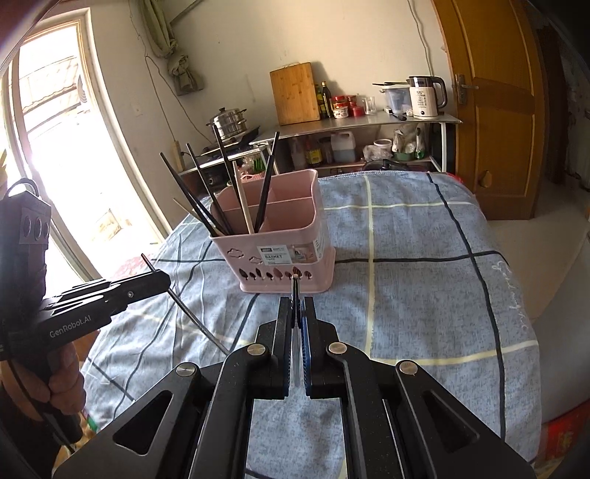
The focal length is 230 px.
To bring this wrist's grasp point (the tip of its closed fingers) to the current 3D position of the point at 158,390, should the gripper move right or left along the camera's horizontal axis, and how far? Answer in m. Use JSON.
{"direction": "left", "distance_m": 0.045}

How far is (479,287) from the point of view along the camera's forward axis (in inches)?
8.72

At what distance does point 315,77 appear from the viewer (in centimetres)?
123.9

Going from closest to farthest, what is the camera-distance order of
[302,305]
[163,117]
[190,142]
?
[302,305] < [163,117] < [190,142]

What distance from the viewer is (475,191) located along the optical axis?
1093 millimetres

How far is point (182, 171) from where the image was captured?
1.459 m

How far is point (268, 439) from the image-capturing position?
171 millimetres

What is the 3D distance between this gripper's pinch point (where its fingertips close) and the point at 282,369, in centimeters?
5.8

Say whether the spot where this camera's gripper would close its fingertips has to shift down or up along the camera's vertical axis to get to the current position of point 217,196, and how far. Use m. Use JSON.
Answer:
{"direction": "up", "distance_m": 0.112}

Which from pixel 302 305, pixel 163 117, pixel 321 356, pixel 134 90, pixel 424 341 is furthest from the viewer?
pixel 163 117

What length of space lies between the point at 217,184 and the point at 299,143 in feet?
2.205

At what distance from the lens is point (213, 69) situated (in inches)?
50.88

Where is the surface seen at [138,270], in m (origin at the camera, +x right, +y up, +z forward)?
(-1.591, -0.237, 1.923)

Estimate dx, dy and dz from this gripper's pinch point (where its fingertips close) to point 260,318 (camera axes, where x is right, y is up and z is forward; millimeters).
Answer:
(-47, -62, 171)

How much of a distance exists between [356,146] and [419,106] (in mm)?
621

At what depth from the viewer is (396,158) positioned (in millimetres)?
1325

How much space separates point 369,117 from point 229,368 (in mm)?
1410

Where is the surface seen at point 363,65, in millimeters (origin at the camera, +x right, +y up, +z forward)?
(463, 1209, 1091)

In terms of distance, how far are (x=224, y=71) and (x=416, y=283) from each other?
1.885m

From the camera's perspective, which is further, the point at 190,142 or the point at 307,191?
the point at 190,142

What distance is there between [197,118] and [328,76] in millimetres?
1095

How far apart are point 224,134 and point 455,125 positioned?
4.806ft

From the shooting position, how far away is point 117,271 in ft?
6.835

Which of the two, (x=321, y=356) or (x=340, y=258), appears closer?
(x=321, y=356)

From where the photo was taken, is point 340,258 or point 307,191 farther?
point 340,258

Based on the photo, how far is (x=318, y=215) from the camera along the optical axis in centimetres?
26.7

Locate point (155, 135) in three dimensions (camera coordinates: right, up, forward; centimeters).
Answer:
(-96.1, 78.1, 121.8)
